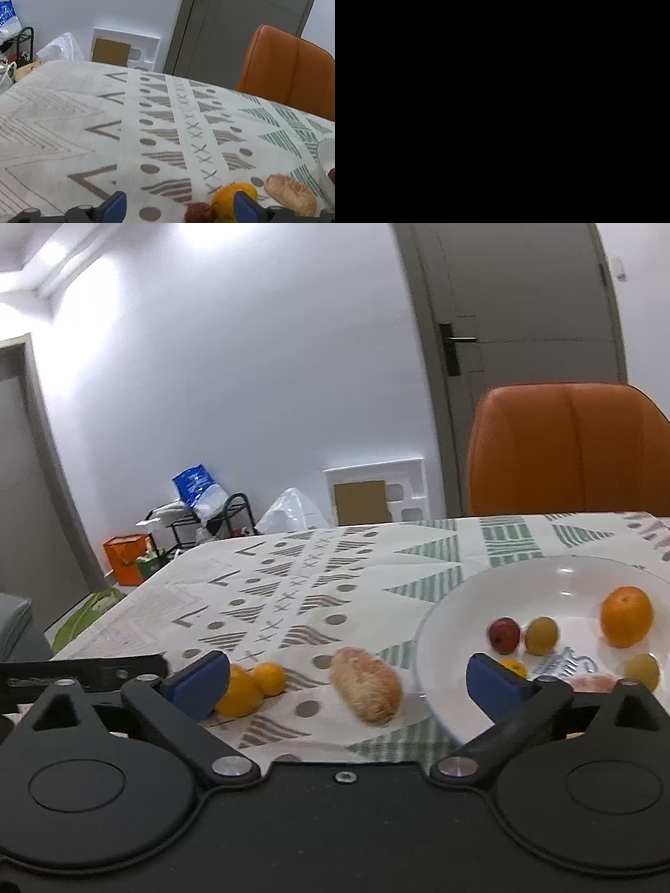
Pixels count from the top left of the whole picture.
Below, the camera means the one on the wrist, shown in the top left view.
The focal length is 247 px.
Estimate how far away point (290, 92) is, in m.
0.775
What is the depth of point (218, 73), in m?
1.708
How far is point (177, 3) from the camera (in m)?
1.422
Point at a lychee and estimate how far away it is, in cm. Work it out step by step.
Location: (200, 215)
Edge pixels: (184, 217), (216, 217)
Size in pixels = 216 - 184 = 32 px
Physical size ≈ 2.6 cm
Distance = focal length × physical size / size in pixels = 247 × 2.6 / 32 = 20.1 cm
